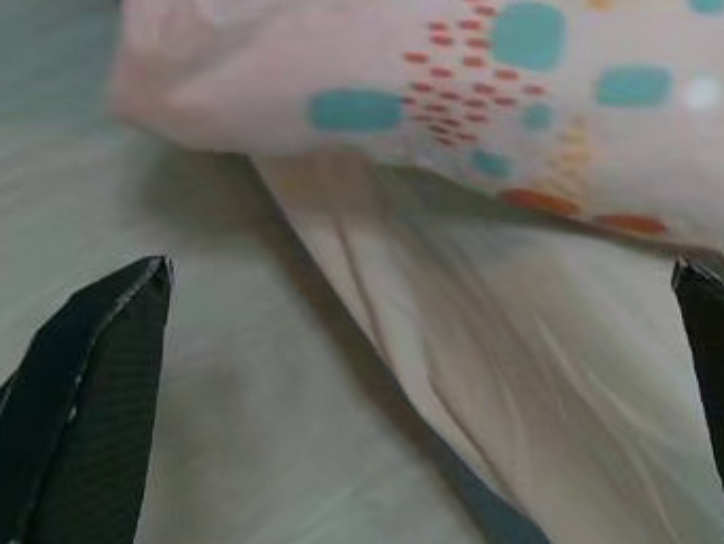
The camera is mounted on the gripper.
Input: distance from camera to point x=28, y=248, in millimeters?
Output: 856mm.
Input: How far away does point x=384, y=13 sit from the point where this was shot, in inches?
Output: 12.5in.
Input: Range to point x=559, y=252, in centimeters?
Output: 41.3cm.
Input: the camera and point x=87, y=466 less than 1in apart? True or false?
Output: False.
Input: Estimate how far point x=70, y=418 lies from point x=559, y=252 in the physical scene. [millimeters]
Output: 357mm.
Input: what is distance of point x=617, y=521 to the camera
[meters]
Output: 0.449m.
